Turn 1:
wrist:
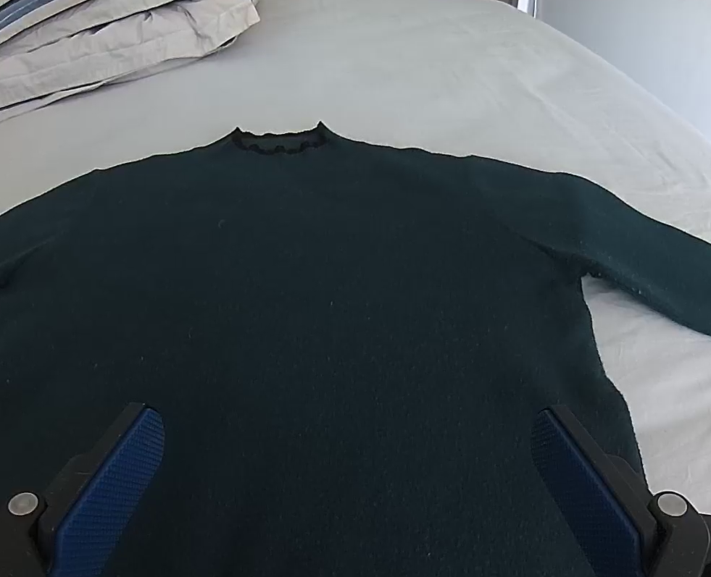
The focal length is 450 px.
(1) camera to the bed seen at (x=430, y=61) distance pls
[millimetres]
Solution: 811
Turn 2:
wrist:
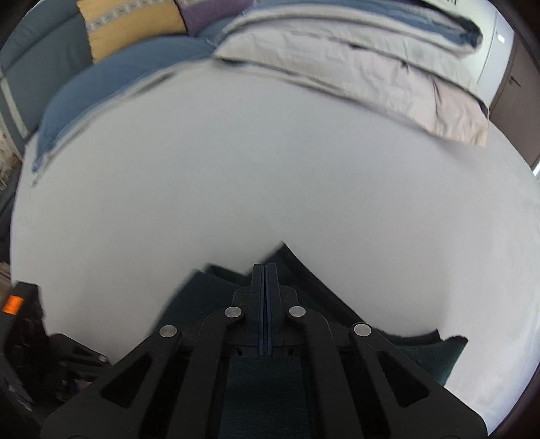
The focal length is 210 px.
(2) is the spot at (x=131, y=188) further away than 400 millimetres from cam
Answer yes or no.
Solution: No.
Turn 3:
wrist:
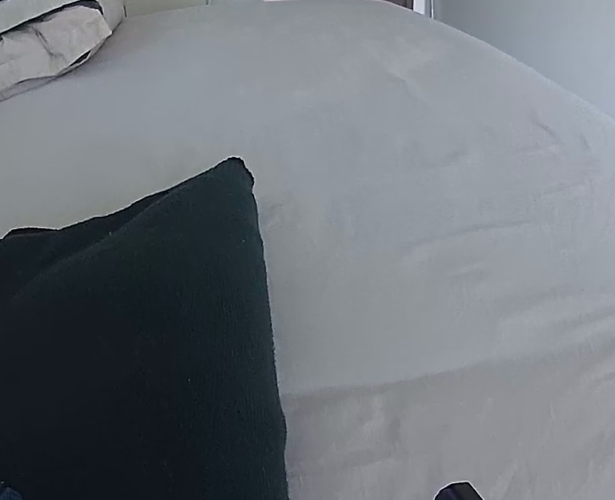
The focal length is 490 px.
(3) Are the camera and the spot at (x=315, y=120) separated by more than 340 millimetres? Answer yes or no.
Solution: Yes.
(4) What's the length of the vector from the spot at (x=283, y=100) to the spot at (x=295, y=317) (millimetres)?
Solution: 438
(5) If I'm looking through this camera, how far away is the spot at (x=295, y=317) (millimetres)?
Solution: 354
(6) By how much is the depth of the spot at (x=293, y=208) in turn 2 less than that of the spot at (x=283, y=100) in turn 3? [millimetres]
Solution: 410
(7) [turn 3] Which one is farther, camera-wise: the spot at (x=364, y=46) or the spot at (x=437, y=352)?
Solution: spot at (x=364, y=46)
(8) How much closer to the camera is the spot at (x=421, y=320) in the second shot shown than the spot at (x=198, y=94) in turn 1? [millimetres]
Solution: 450
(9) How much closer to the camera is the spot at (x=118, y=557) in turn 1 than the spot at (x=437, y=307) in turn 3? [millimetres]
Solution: 179
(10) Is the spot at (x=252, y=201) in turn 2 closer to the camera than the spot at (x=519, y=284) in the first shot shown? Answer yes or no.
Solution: Yes.
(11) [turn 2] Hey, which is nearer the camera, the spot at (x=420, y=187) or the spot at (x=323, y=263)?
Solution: spot at (x=323, y=263)
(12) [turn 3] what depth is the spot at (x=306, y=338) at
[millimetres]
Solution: 339
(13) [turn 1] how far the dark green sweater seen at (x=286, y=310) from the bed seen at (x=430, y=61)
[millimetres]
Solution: 707
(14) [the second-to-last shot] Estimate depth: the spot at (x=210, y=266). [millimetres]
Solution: 248
